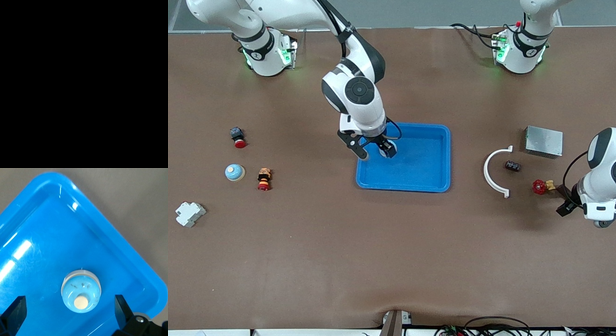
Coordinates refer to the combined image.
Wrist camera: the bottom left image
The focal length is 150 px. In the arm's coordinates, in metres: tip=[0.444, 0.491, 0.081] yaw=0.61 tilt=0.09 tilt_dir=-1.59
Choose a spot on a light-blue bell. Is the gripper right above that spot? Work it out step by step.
Light-blue bell: at (81, 291)
Going straight down, the gripper lands at: (74, 274)
Offset right in the image ≈ 0.011 m
Offset up in the image ≈ -0.019 m
Image right, in the arm's axes = (cos(yaw), sin(yaw)) = (cos(0.61), sin(0.61)) = (0.820, 0.573)
Image up, in the arm's axes = (-sin(yaw), cos(yaw)) = (-0.573, 0.820)
Move = offset right × image right + offset up × image up = 0.011 × (0.820, 0.573) + (-0.019) × (-0.573, 0.820) = (0.020, -0.009) m
Goal = tip + move = (0.444, 0.491) + (0.020, -0.009) = (0.464, 0.482) m
Distance to move = √(0.020² + (-0.009)²) = 0.022 m
Lined up (within 0.02 m)? 0.022 ≥ 0.02, so no
